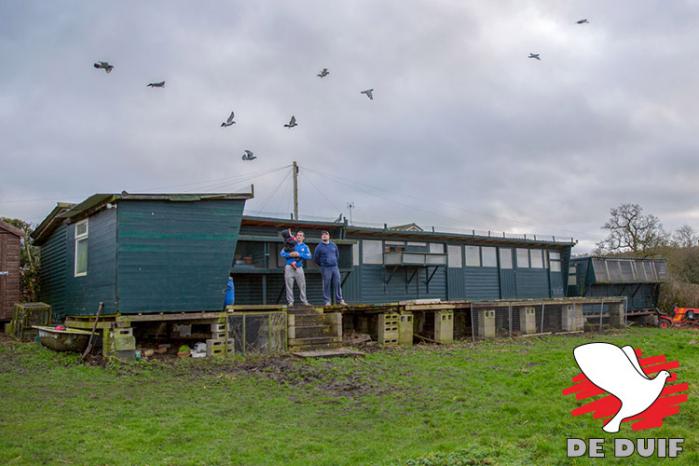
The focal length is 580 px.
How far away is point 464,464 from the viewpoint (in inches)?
185

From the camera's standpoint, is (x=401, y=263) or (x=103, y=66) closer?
(x=103, y=66)

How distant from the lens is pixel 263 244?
1322 cm

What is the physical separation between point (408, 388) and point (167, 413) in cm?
317

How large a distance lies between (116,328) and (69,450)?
16.0 feet

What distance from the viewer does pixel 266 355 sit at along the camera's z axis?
10.6 meters

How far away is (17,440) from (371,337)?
9062 mm

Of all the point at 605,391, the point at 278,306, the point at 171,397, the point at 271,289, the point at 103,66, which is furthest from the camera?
the point at 271,289

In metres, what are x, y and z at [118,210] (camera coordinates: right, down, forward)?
(-3.98, -0.39, 10.05)

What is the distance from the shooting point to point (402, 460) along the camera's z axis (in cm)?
481

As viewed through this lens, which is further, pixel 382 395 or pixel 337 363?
pixel 337 363

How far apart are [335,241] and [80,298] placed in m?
5.63

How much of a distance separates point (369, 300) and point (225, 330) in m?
6.49

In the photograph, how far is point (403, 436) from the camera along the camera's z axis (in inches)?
225

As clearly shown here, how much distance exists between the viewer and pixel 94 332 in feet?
32.8

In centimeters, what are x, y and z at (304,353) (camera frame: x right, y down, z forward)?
(-83, 221, 1070)

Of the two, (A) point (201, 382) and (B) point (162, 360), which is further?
(B) point (162, 360)

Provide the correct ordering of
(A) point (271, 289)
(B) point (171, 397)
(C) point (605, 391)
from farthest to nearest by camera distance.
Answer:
(A) point (271, 289)
(B) point (171, 397)
(C) point (605, 391)

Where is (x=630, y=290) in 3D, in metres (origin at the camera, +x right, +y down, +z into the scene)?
(11.22, 2.30, 23.27)

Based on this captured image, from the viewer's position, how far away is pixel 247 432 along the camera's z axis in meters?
5.83

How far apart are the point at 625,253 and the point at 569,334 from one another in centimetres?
2271

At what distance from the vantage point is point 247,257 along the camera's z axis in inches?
522

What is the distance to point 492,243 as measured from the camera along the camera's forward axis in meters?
19.9
